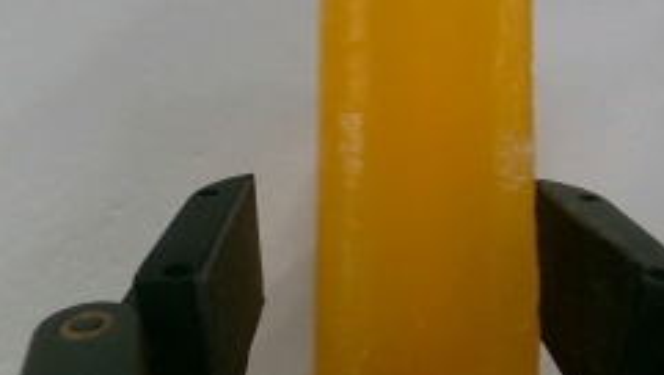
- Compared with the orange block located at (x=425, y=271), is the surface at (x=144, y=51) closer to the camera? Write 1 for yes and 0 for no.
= 0
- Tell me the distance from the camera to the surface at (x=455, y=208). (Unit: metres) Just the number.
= 0.075
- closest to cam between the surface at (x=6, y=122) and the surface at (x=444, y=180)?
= surface at (x=444, y=180)
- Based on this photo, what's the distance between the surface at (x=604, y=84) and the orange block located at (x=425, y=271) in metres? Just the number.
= 0.097
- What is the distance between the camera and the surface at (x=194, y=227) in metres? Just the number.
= 0.090
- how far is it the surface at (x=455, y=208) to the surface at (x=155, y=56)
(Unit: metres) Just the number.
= 0.104
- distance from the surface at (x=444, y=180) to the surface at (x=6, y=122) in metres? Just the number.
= 0.123
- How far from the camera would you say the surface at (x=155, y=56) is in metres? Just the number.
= 0.153
